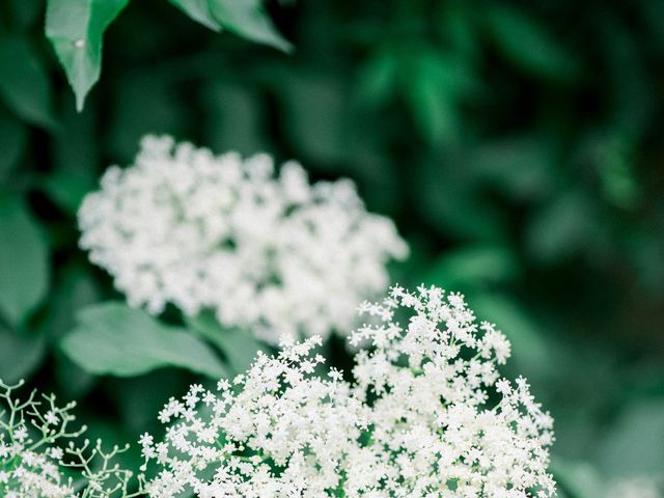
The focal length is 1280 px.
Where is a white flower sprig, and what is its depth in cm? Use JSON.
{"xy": [238, 239], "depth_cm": 56.6}
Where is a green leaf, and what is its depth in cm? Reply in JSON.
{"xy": [135, 343], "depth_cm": 49.0}
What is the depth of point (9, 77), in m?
0.532
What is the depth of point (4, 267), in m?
0.535
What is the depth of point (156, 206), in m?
0.559
